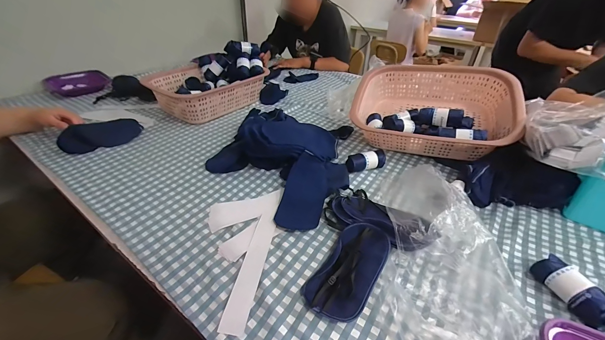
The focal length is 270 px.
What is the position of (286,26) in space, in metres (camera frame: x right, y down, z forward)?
(-0.085, -0.771, 1.432)

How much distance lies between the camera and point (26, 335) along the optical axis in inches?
23.34

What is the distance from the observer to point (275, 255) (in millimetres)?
446

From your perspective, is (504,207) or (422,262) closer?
(422,262)

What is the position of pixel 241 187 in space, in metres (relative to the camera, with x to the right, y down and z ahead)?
(-0.133, 0.038, 0.588)

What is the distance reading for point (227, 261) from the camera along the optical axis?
17.03 inches

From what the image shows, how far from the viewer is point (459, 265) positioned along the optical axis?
425mm

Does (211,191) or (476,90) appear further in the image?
(476,90)

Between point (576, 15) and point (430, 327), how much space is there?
1.717m

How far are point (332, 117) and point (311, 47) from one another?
73.3cm

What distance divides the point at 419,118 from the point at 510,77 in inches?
8.72

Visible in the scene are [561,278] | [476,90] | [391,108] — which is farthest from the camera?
[391,108]

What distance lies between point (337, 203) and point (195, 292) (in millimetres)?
277

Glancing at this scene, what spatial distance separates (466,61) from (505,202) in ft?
7.737

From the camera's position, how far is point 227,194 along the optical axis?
1.873 ft

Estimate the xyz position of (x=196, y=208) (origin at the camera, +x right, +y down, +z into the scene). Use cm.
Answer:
(-21.1, 7.6, 53.1)

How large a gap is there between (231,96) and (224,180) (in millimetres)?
357

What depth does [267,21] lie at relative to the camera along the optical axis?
5.452 ft

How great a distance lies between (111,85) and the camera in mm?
1005

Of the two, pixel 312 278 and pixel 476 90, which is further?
pixel 476 90

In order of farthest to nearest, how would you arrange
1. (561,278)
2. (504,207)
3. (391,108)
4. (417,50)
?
(417,50), (391,108), (504,207), (561,278)

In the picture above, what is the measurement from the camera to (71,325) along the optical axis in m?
0.650

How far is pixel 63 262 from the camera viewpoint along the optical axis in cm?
87.8
